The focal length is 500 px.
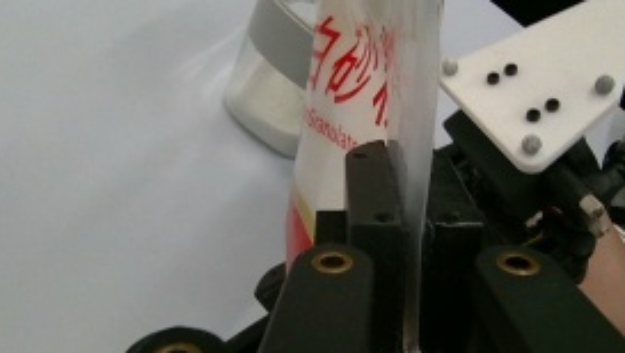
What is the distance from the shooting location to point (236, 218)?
0.969ft

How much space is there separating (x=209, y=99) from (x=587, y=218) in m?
0.244

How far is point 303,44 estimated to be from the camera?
0.822ft

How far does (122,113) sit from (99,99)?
15 millimetres

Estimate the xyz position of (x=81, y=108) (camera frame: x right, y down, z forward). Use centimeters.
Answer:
(-13.3, -3.9, 29.4)

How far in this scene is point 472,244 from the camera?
0.079 m

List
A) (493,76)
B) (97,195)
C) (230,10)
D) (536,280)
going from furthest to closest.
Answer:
(230,10), (97,195), (493,76), (536,280)

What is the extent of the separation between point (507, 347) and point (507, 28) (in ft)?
1.631

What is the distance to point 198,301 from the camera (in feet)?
0.869

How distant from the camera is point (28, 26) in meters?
0.308

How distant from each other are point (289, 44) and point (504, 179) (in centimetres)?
13.6

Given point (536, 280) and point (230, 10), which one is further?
point (230, 10)

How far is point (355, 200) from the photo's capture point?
0.292ft

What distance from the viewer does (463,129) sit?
0.179 metres

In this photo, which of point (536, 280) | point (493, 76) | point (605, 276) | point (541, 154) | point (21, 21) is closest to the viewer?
point (536, 280)

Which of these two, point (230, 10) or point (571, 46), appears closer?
point (571, 46)

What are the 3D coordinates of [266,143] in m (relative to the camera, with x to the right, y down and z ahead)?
(-0.029, -0.021, 0.323)

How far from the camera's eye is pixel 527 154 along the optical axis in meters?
0.145

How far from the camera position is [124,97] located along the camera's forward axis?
308mm

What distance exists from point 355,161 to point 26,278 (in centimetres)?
20.5

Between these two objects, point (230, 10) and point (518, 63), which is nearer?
point (518, 63)

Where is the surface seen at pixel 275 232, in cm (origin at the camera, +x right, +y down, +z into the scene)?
(-2.1, 3.4, 30.0)

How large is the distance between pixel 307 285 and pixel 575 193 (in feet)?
0.371
